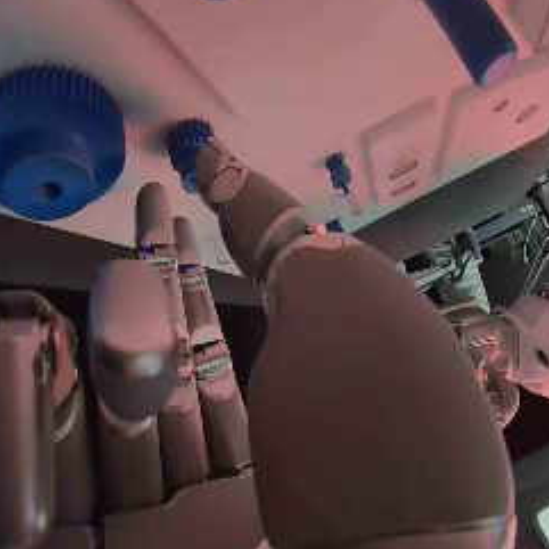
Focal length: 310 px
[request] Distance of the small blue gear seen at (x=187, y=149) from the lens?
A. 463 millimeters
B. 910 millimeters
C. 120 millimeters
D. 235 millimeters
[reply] C
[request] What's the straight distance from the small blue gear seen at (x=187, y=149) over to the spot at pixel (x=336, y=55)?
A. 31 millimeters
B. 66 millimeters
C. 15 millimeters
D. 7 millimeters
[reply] B
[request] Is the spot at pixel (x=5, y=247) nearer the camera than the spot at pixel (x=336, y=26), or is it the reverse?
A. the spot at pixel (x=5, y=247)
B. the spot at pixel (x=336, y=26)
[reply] B
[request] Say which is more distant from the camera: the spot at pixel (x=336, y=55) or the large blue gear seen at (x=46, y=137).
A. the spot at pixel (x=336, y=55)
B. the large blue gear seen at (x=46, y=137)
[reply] A
